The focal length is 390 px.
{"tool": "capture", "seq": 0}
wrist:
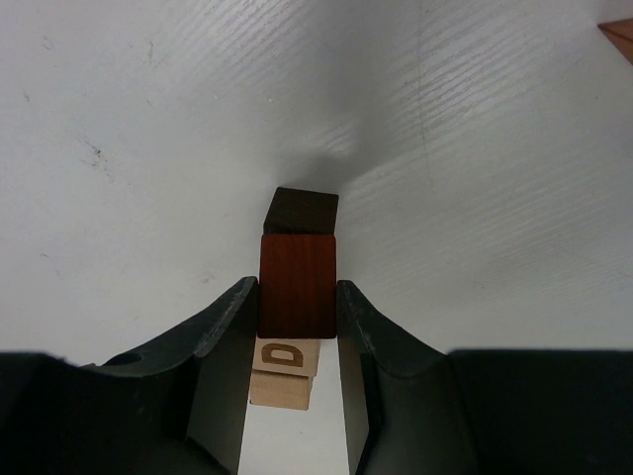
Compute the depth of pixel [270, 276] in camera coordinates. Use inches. 5.6 in
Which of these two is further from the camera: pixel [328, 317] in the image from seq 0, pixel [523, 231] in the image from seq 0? pixel [523, 231] in the image from seq 0
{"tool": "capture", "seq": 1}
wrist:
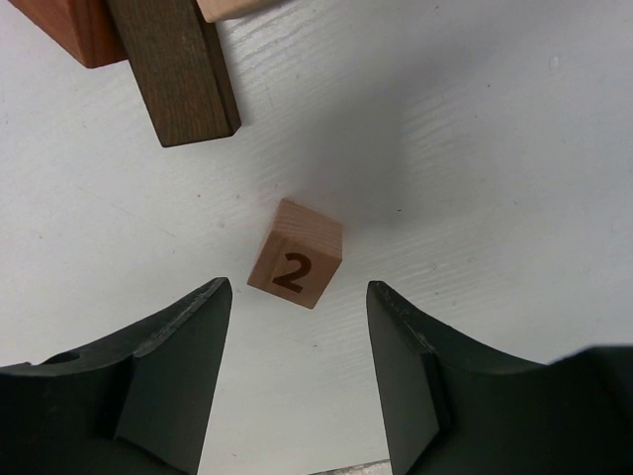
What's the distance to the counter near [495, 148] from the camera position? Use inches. 6.0 in
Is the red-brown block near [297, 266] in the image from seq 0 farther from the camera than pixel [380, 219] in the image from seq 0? no
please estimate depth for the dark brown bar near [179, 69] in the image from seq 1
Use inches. 5.2 in
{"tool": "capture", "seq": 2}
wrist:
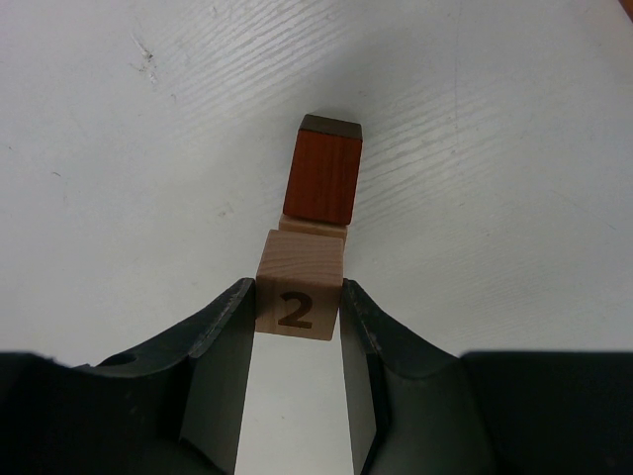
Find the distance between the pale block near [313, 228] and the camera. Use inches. 6.5 in
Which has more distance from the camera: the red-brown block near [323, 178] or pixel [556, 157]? pixel [556, 157]
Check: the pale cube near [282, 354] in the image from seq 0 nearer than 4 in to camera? no
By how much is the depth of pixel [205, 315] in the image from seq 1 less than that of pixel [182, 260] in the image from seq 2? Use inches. 5.2 in
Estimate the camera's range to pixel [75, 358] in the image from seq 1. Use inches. 2.9 in
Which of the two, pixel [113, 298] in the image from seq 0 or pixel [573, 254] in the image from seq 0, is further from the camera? pixel [113, 298] in the image from seq 0
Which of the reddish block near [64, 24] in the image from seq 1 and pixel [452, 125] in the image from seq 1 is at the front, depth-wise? the reddish block near [64, 24] in the image from seq 1
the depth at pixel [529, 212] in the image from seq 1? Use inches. 6.6 in
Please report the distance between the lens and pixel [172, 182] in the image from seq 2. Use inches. 8.8 in
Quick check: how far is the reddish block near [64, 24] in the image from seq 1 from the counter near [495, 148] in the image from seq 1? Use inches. 6.1 in
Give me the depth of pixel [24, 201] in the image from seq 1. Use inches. 7.1 in
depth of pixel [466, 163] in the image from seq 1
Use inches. 6.2 in
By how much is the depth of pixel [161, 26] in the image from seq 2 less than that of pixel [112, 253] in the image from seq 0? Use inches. 1.6 in
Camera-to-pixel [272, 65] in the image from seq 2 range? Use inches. 7.4 in
